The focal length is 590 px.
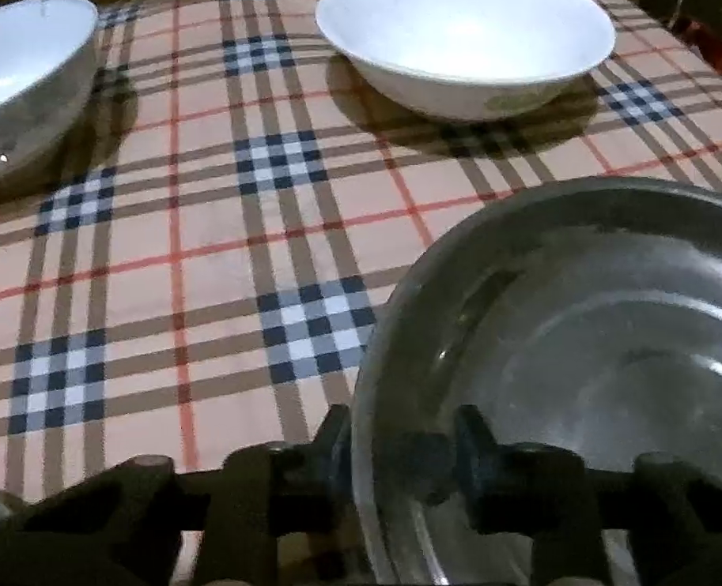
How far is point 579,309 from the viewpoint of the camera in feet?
0.65

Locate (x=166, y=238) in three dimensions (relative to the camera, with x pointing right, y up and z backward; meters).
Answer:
(-0.081, 0.022, -0.234)

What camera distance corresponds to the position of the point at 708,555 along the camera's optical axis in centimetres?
6.0

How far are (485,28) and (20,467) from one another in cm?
30.9

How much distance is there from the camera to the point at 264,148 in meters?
0.27

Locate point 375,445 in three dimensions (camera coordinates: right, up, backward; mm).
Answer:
(3, -38, -146)

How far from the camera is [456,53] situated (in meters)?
0.31

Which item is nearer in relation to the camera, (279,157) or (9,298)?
(9,298)

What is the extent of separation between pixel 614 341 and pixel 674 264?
42 mm

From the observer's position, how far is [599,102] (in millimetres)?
289

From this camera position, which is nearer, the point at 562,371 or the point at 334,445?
the point at 334,445

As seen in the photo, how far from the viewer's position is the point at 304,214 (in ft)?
0.79

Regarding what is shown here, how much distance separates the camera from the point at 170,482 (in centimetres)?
9.2

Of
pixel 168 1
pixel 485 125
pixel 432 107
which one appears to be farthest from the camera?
pixel 168 1

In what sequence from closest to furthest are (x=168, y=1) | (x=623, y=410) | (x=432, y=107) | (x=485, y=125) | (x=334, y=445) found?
(x=334, y=445), (x=623, y=410), (x=432, y=107), (x=485, y=125), (x=168, y=1)

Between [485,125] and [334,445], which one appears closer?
[334,445]

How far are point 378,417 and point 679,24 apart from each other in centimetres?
99.9

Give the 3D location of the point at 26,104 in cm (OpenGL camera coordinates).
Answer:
(-14.0, 7.7, -20.8)

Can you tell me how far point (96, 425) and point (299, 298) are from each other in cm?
8.5

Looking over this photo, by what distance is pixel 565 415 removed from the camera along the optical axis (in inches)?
7.01

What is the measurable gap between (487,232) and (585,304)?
0.04m

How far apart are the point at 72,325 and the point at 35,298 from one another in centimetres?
2.6

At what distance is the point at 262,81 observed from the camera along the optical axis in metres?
0.30
